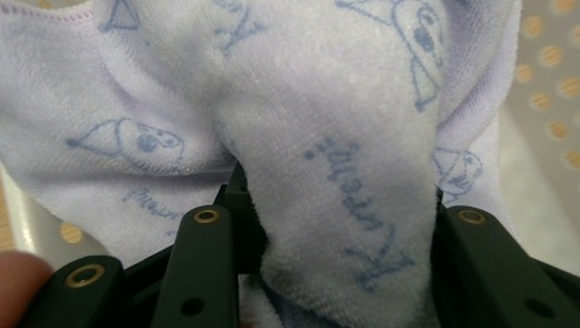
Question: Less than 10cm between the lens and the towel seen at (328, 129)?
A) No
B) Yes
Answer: B) Yes

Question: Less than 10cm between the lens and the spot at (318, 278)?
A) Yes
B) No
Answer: A) Yes

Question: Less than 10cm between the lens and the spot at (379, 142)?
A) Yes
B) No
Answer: A) Yes

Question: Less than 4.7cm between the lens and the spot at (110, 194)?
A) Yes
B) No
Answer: B) No

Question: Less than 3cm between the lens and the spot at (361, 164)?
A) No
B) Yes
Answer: A) No

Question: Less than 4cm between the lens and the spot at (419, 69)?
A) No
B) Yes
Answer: A) No

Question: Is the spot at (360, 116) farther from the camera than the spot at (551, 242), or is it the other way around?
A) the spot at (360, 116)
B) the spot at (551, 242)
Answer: B) the spot at (551, 242)

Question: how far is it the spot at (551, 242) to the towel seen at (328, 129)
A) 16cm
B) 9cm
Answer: A) 16cm

